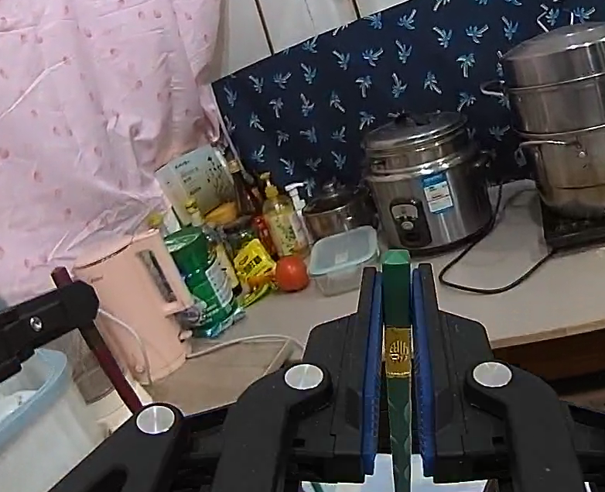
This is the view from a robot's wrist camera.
Question: How much depth separates point (555, 255) from point (171, 176), in centimeters?
Answer: Along the optical axis, point (171, 176) is offset behind point (555, 255) by 45.4 centimeters.

Question: Depth of point (552, 318) from the viewer, in centimeters?
Answer: As far as I can tell, point (552, 318) is 62.6 centimeters from the camera.

Question: Estimate depth: point (108, 408). Use centimeters.
Answer: Along the camera's viewing axis, point (108, 408) is 70.9 centimeters out.

Question: How far is point (90, 220) from me, looking through this camera, in centimeters?
Answer: From the viewpoint of this photo, point (90, 220) is 96.2 centimeters away.

Question: How far is point (185, 149) from where the picture was taken, in centimeters?
Answer: In camera coordinates, point (185, 149) has a depth of 130.3 centimeters.

